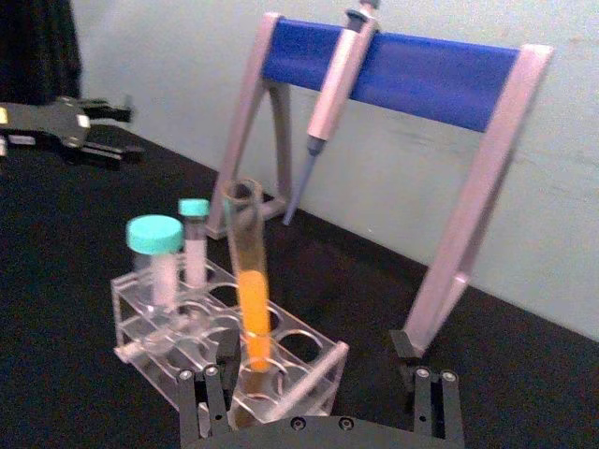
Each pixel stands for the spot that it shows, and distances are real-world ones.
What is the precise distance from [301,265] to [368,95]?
0.21 meters

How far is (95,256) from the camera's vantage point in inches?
16.43

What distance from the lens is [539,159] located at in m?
0.40

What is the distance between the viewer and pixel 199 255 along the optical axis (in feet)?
0.95

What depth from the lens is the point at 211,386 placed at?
0.13 metres

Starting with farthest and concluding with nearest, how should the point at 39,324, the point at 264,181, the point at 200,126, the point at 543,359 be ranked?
1. the point at 200,126
2. the point at 264,181
3. the point at 543,359
4. the point at 39,324

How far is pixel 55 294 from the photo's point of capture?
1.167 feet

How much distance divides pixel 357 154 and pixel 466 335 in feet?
0.89

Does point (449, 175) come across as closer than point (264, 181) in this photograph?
Yes

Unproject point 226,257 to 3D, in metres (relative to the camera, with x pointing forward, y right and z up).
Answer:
(0.452, -0.087, -0.040)

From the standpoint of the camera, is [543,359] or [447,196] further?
[447,196]

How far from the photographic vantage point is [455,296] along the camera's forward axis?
42.1cm

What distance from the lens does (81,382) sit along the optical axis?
0.28 meters

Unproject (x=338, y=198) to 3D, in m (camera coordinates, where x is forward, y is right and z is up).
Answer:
(0.564, 0.063, 0.040)

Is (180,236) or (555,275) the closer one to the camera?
(180,236)

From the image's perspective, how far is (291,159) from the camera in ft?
1.81

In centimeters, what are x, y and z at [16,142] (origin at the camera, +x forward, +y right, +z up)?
(36.2, -27.8, 8.2)

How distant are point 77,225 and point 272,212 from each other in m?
0.26

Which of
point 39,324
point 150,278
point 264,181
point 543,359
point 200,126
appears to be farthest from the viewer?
point 200,126

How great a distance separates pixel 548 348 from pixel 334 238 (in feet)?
0.92

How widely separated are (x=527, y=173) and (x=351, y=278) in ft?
0.75

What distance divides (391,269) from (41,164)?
60.0 centimetres

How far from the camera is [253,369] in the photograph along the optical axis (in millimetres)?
238
